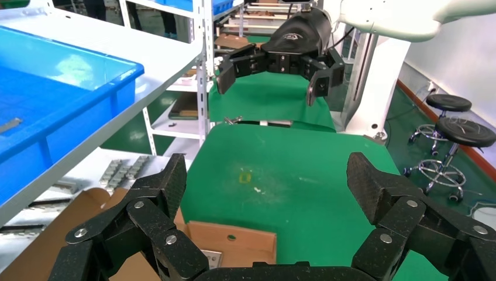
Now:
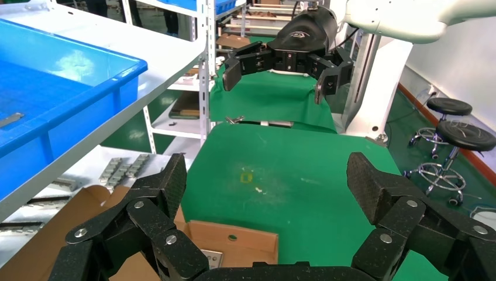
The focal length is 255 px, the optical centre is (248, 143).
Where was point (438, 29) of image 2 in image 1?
[433, 28]
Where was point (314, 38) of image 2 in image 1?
[308, 40]
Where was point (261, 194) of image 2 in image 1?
[260, 193]
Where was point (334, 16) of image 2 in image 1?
[328, 17]
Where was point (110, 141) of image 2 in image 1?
[110, 143]
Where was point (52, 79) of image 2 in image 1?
[50, 84]
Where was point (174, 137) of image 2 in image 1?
[174, 138]
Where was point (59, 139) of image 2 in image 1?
[58, 143]
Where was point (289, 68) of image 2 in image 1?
[282, 70]
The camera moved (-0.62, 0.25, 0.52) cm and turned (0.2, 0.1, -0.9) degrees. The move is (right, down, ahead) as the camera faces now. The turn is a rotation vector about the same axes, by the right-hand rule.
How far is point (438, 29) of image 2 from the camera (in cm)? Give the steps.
In image 1: (433, 28)
Lens distortion: small
With the camera's turn undone = (433, 28) rotated by (-0.2, -0.1, 0.9) degrees = (434, 32)
Shift in x = 434 − 438 = -4 px, too small to triangulate
Depth by eye ≈ 50.0 cm
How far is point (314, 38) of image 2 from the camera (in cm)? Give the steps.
In image 1: (308, 40)
Lens distortion: small
With the camera's turn undone = (308, 40) rotated by (-0.2, -0.1, 0.9) degrees = (309, 42)
Shift in x = 309 − 314 = -5 px, too small to triangulate
Depth by eye ≈ 32.8 cm
